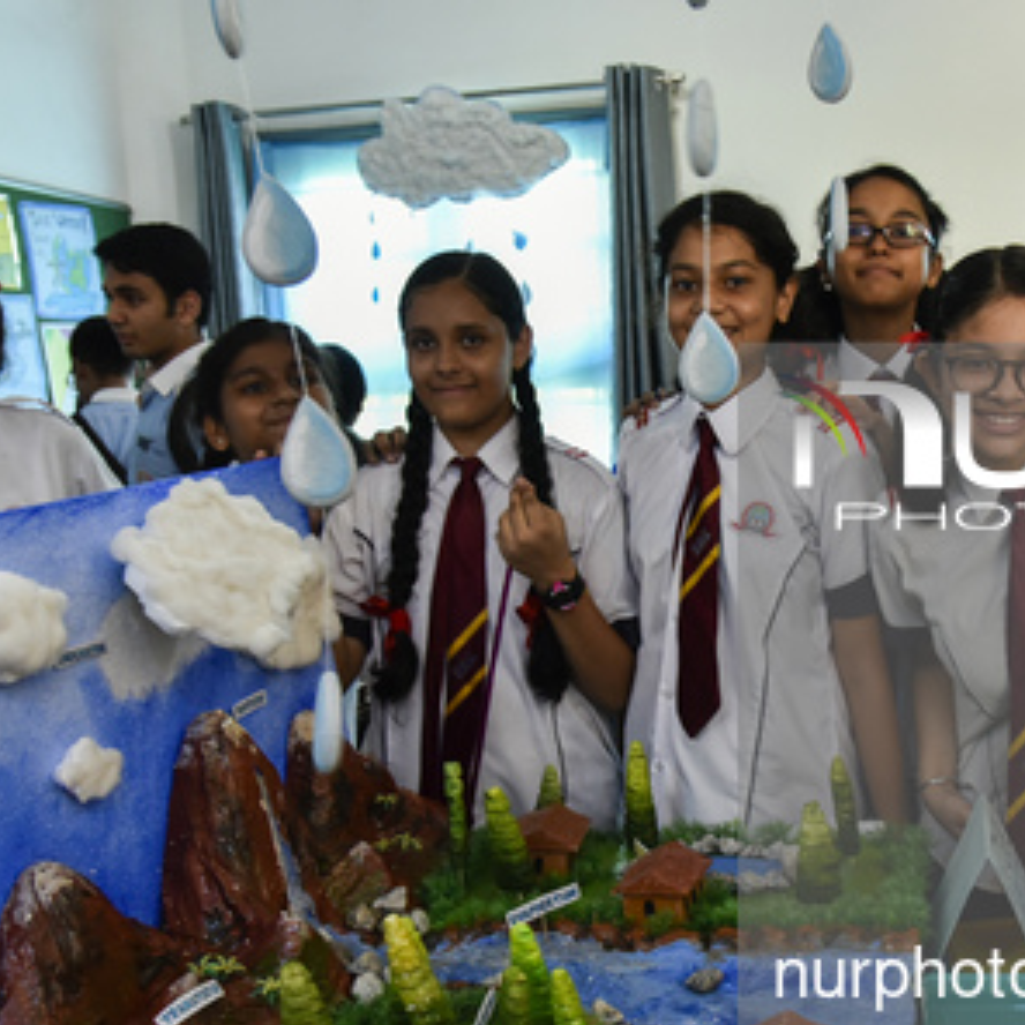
[request] Tell me how wide the brown model rock located at x=226, y=850 is. (in m) Reply in plain English.
[reply] Best guess: 0.13 m.
[request] I need the length of the hanging paper cloud cutout located at x=455, y=150. (in m) Reply in plain English.
[reply] My estimate is 0.28 m.
[request] From where the camera stands, is the brown model rock located at x=226, y=850 or the hanging paper cloud cutout located at x=455, y=150 closer? Reply in plain English.
[reply] That would be the brown model rock.
[request] How much does the brown model rock located at x=226, y=850 measure along its longest side? (in m) Reply in plain English.
[reply] About 0.28 m.
